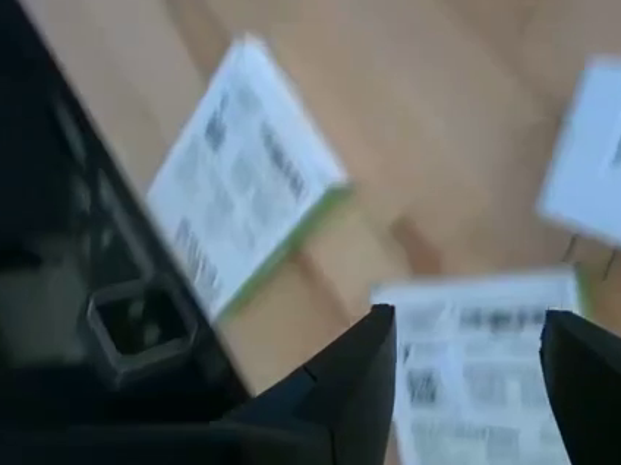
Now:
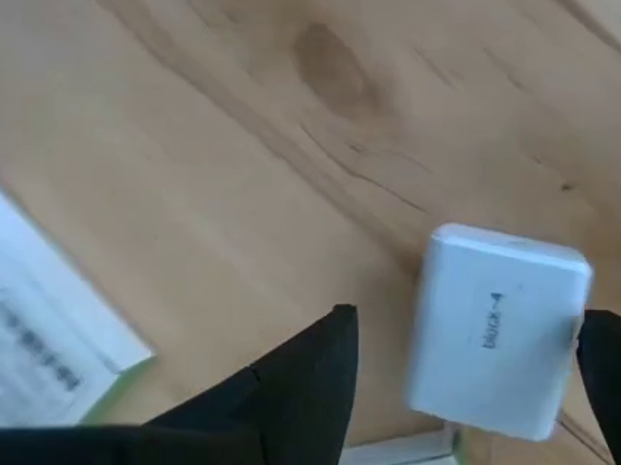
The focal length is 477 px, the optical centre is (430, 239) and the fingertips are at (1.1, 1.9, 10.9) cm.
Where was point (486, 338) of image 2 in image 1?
[617, 154]
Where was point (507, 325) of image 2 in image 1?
out of view
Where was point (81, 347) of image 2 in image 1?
[306, 163]
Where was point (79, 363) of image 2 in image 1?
[304, 176]
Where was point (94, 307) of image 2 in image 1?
[317, 138]
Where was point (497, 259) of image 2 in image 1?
out of view
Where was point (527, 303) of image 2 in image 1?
out of view
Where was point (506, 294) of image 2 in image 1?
out of view
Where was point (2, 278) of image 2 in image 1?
[265, 107]
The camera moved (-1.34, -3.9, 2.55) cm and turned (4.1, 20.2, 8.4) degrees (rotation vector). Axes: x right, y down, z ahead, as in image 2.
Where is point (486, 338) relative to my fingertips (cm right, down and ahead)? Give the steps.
In image 1: (617, 154)
Lens distortion: small
Without the rotation = (617, 154) rotated by (-4.1, -20.2, -8.4) degrees = (429, 181)
Shift in y = 181 − 338 = -157 px
Pixels from centre = 181 − 239 = -58 px
Depth = (focal length × move down − pixels from centre × move ahead) / shift = (477 × (-3.9) − (-58) × 2.55) / (-157) = (-1860.3 − (-147.9)) / (-157) = -1712.4 / (-157) = 10.9 cm
Right of the camera = (x − centre x) × depth / focal length = (486 − 430) × 10.9 / 477 = 1.3 cm
Down from the camera = (y − centre y) × depth / focal length = (338 − 239) × 10.9 / 477 = 2.3 cm
From the fingertips = (right, down, depth) − fingertips = (1.3, 2.3, 10.9) − (1.1, 1.9, 10.9) = (0.2, 0.4, 0.0) cm
Between the fingers? yes
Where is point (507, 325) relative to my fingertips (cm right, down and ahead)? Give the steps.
In image 1: out of view, so can't triangulate
Depth ≈ 10.7 cm
Right of the camera = (x − centre x) × depth / focal length = (507 − 430) × 10.7 / 477 = 1.7 cm
Down from the camera = (y − centre y) × depth / focal length = (325 − 239) × 10.7 / 477 = 1.9 cm
From the fingertips = (right, down, depth) − fingertips = (1.7, 1.9, 10.7) − (1.1, 1.9, 10.9) = (0.6, 0.0, -0.2) cm
Between the fingers? yes
